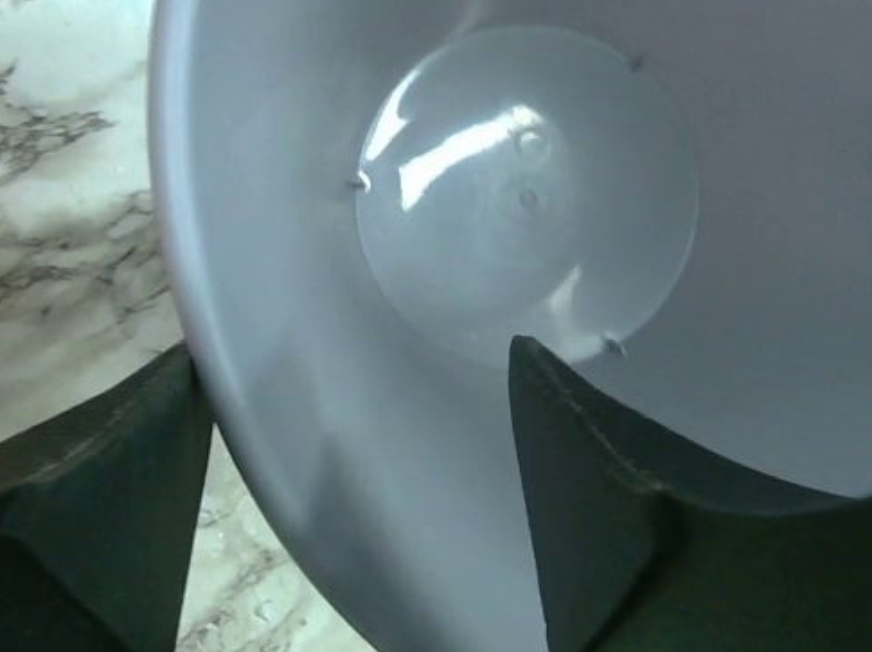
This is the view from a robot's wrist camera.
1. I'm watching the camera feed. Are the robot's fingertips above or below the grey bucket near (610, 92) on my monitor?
below
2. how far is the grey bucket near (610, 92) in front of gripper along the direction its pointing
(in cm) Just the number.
8.4
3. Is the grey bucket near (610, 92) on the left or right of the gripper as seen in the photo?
right
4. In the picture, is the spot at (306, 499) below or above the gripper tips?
below
